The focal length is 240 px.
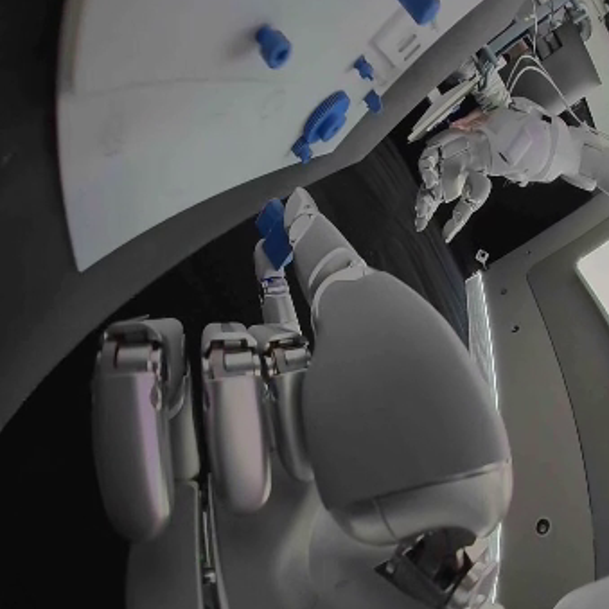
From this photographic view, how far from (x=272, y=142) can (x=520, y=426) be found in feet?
5.906

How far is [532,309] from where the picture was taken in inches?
59.60

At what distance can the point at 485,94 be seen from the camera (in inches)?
42.09

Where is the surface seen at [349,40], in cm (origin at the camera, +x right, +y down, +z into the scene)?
(3.0, -16.4, 14.2)

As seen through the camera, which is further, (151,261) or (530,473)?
(530,473)

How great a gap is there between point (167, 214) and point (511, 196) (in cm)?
321.6

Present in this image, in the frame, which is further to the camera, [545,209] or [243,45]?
[545,209]

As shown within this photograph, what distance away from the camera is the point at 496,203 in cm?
214.6

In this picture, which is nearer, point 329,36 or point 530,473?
point 329,36

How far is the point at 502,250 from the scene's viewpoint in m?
2.320

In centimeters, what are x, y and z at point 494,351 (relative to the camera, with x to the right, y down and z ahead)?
(161.8, 33.2, 164.5)

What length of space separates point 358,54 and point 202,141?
0.497 feet

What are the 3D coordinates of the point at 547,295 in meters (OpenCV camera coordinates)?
(2.124, -0.056, 1.447)

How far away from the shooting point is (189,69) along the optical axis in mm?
73

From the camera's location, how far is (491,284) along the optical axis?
2.238m

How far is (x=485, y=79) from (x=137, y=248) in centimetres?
169.3

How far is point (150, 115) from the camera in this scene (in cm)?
8.9

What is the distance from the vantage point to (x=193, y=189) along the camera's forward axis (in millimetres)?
174

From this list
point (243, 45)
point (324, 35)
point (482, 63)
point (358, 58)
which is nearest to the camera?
point (243, 45)

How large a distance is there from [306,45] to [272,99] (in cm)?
4.2

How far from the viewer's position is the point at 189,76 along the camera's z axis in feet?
0.249

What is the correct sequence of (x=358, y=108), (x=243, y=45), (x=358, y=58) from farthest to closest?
(x=358, y=108)
(x=358, y=58)
(x=243, y=45)

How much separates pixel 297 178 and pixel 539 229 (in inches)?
126.68
